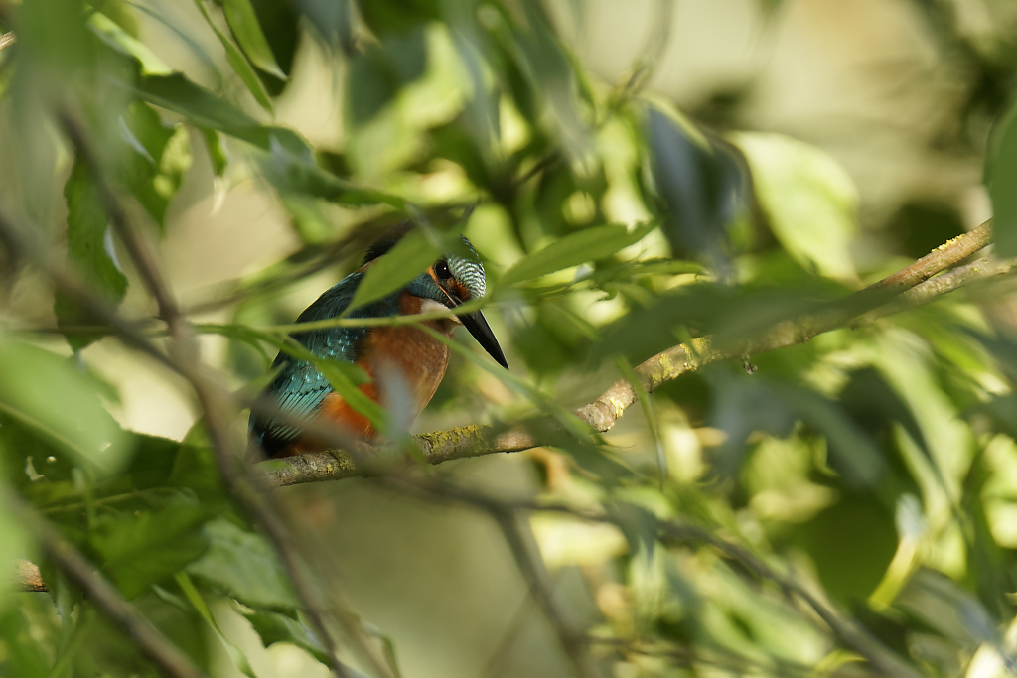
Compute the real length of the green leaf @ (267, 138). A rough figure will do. Lengthwise, the green leaf @ (267, 138) comes in at around 9 cm.
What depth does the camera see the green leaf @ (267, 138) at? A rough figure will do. The range from the camera to the green leaf @ (267, 138) is 42 cm.
